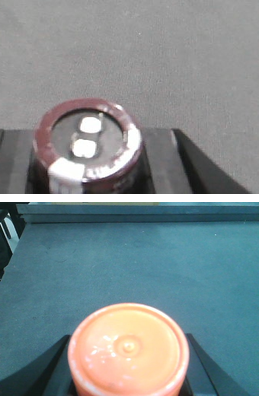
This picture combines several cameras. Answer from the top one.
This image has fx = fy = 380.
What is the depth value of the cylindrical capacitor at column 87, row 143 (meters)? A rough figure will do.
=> 0.10 m.
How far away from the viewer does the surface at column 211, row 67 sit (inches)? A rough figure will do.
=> 23 in.
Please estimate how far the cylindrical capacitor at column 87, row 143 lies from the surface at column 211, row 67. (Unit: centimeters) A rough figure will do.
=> 51 cm.
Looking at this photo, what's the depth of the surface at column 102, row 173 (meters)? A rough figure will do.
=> 0.09 m.
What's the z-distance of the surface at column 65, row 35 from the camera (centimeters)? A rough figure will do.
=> 59 cm.
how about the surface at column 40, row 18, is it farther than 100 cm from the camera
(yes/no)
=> No.
